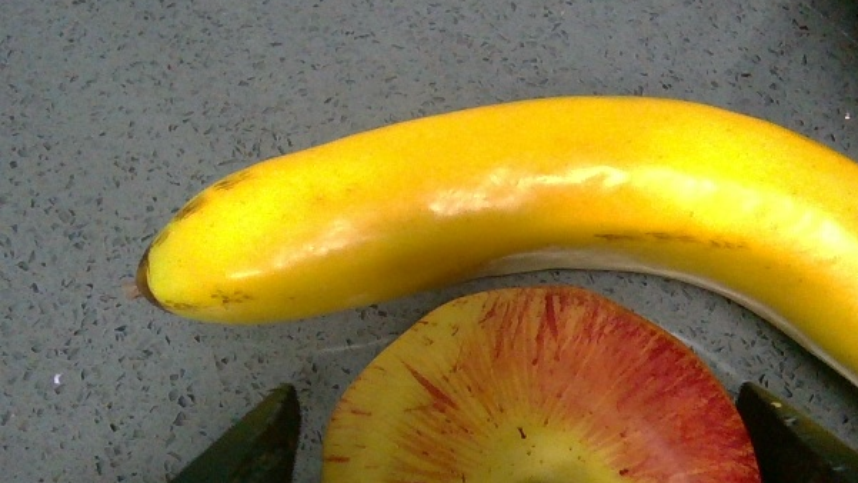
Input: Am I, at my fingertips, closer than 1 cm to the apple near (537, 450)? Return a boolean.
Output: False
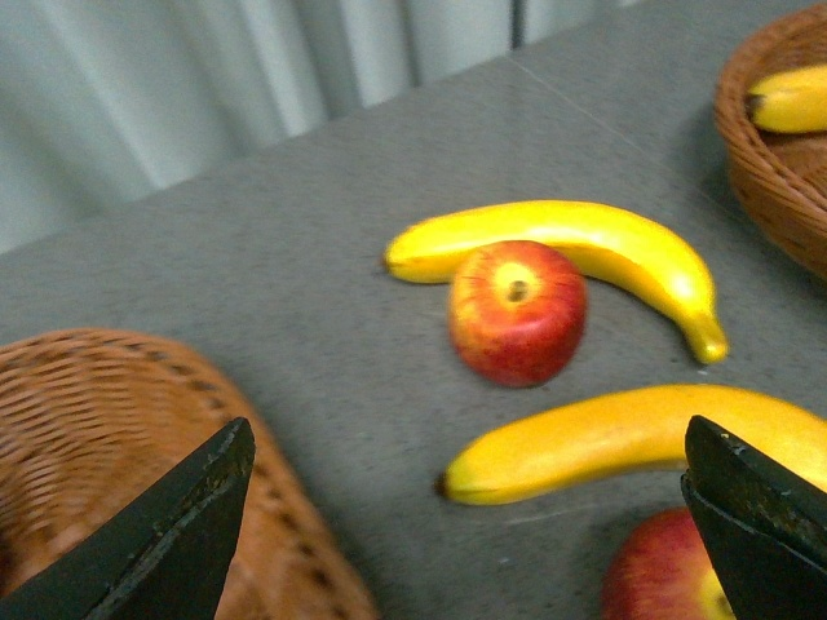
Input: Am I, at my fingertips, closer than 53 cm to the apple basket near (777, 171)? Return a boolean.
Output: True
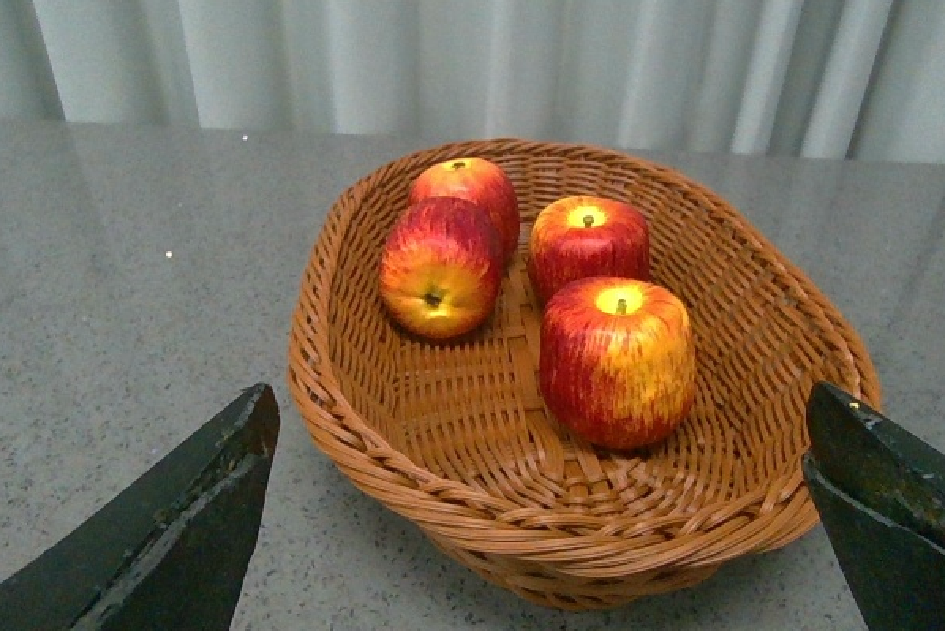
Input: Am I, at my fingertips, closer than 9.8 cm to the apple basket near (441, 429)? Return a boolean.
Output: False
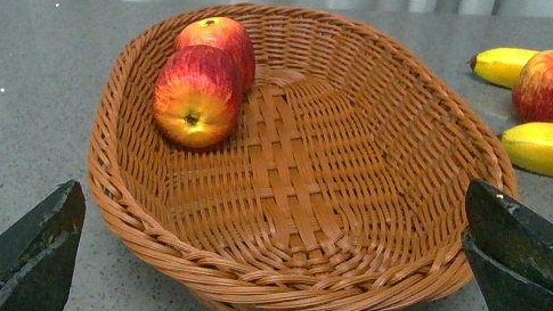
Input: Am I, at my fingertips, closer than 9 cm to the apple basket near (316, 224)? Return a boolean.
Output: False
